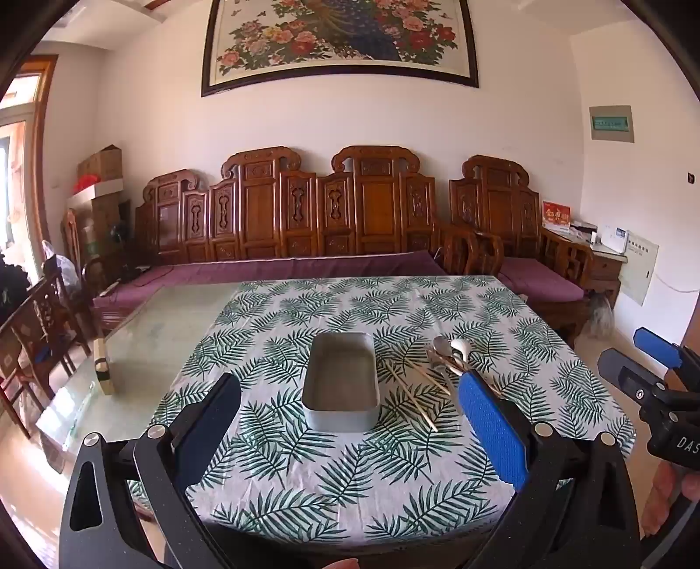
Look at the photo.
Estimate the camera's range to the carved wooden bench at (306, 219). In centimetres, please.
153.1 centimeters
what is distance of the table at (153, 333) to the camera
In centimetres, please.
64.1 centimeters
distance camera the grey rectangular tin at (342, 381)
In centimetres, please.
50.1 centimeters
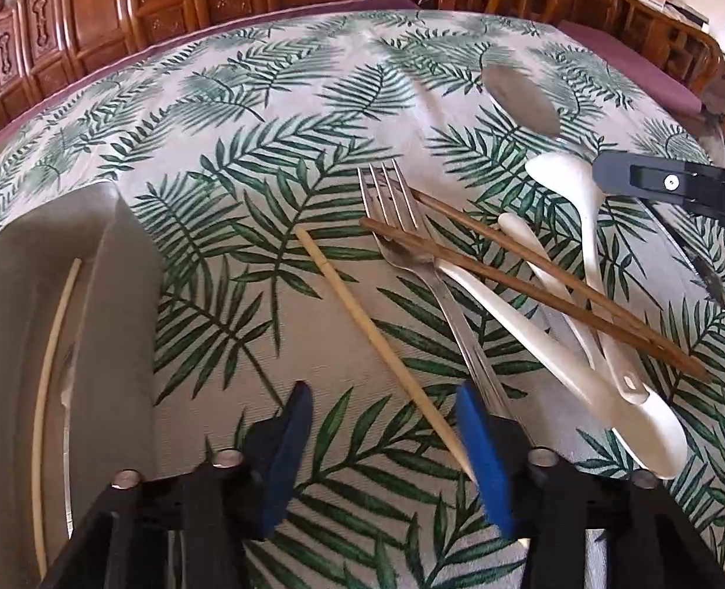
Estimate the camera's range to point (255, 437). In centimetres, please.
8.4 centimeters
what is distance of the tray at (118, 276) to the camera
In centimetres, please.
12.6 centimeters
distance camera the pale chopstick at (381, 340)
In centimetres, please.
15.0 centimeters
